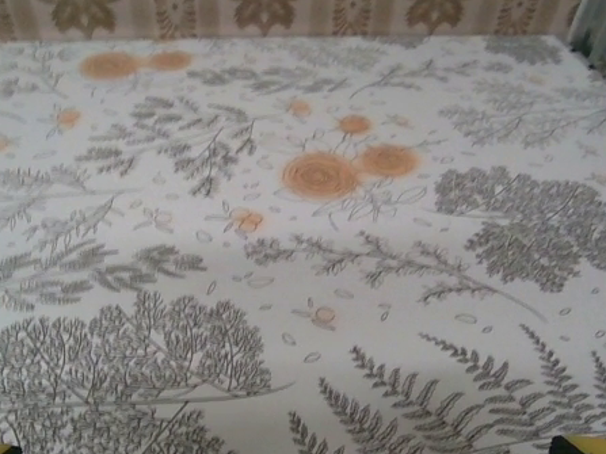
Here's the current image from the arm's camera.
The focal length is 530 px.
Give me the range from the camera to the spot at pixel (486,357). Use cm. approximately 20.7 centimetres
Given the spot at pixel (308,194) and the spot at pixel (63,390), return the one farther from the camera. the spot at pixel (308,194)
Depth estimate for the spot at pixel (217,202), please. Use cm. approximately 26.6 centimetres
Looking at this photo, what's the depth of the spot at pixel (479,263)? Use cm. approximately 24.6 centimetres
